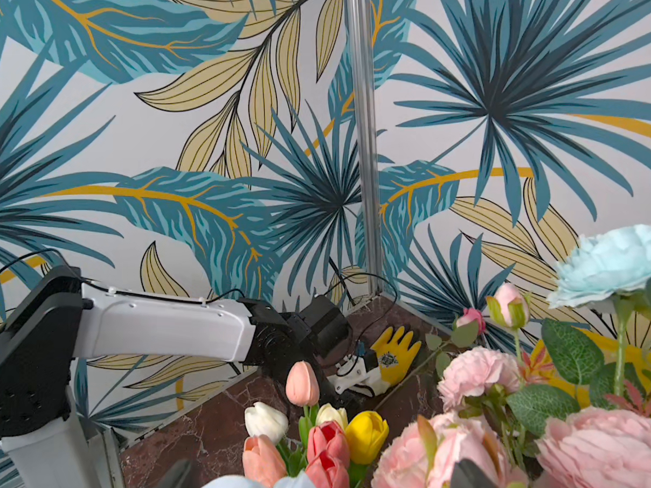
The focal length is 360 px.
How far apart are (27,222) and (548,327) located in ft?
2.301

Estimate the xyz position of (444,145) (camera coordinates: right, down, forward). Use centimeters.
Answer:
(24.2, -18.4, 75.4)

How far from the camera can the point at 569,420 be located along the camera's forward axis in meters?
0.196

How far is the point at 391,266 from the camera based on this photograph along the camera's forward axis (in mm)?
1004

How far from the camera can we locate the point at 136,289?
68.8 cm

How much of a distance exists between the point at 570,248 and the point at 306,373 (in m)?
0.513

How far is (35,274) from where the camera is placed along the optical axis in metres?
0.587

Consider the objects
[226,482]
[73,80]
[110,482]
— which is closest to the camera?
[226,482]

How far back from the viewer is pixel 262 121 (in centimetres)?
74.4

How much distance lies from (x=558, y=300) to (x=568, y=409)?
63mm

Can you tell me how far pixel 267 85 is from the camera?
0.731 metres

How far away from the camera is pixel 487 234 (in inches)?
28.99

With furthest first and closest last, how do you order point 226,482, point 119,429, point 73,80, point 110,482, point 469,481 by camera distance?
point 119,429, point 110,482, point 73,80, point 226,482, point 469,481

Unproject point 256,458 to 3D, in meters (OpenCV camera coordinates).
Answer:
(-0.058, 0.169, 0.295)

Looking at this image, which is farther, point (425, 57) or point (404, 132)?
point (404, 132)

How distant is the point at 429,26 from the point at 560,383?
0.650 m

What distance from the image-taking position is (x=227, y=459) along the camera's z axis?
64.2 centimetres

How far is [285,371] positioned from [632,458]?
365 millimetres

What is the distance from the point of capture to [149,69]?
1.981ft

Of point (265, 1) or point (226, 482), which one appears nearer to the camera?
point (226, 482)

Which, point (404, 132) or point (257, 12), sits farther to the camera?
point (404, 132)

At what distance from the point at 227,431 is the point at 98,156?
51.8 centimetres

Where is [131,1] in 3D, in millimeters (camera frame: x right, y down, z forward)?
(-292, -339, 568)
